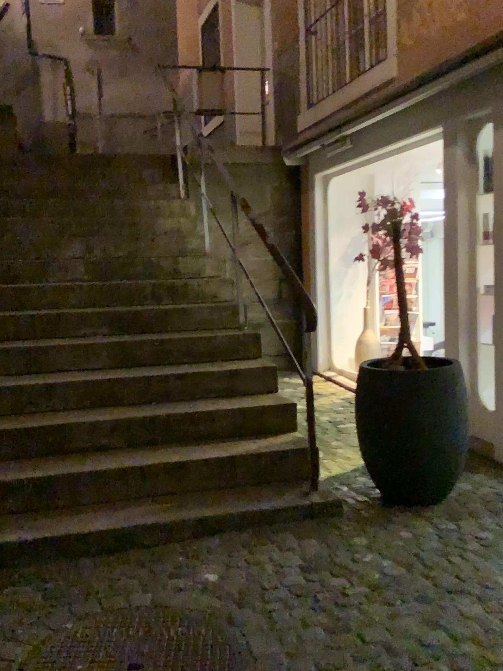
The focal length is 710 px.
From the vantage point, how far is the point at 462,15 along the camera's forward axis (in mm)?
4093

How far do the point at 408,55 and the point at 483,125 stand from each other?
794mm

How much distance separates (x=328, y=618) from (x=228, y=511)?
899 mm

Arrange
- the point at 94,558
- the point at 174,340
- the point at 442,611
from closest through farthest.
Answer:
the point at 442,611, the point at 94,558, the point at 174,340

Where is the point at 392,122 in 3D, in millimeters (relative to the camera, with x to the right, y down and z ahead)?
(944, -1427, 4777)

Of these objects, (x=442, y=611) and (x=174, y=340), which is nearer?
(x=442, y=611)

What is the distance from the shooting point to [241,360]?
4320 mm

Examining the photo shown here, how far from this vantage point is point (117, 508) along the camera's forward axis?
3241mm

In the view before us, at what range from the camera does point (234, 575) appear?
2.81m

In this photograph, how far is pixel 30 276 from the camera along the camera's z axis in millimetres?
4774

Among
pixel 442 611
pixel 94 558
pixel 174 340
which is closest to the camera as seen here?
pixel 442 611

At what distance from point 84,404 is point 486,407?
7.83 feet

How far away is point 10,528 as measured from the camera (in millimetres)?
3064

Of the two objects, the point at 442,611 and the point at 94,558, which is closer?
the point at 442,611

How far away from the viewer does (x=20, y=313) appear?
14.5 feet

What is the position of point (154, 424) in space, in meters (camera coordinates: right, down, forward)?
(-0.52, 0.47, 3.77)

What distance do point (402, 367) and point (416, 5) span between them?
251 centimetres

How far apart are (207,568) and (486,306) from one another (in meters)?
2.44

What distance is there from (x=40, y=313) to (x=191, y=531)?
193cm

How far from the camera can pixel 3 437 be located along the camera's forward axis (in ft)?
11.5

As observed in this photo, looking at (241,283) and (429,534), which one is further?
(241,283)

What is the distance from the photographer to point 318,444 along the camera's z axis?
4.52 m

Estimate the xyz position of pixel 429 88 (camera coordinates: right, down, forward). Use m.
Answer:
(1.07, -1.49, 4.31)
